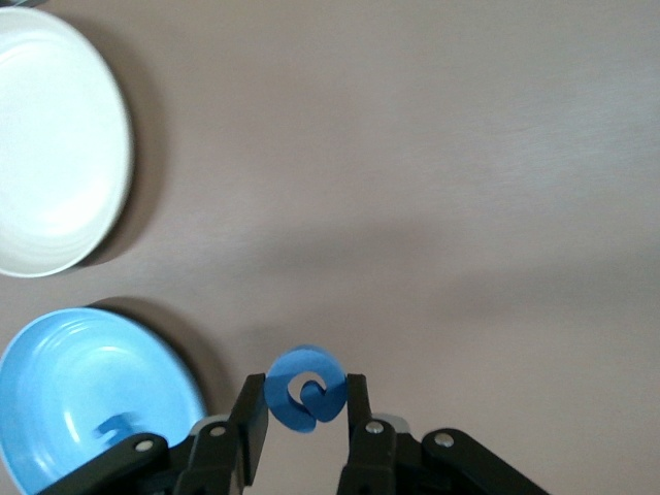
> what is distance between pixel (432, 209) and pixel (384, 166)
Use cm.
The distance is about 4.3 cm.
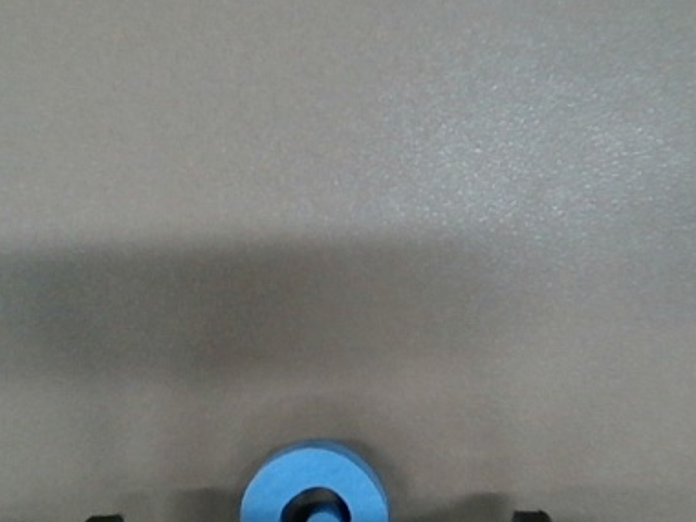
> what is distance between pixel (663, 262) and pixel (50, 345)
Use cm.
The distance is about 13.6 cm.
